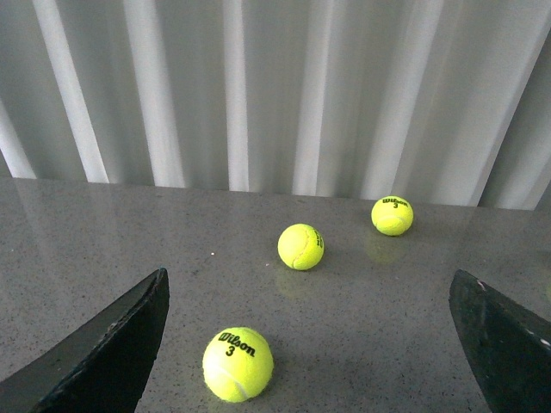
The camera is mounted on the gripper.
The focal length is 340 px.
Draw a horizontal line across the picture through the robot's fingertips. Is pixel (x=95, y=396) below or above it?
Below
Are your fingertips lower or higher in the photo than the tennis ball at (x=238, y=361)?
Higher
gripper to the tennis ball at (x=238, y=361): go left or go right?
Left
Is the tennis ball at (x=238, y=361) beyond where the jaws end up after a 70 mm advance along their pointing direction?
Yes
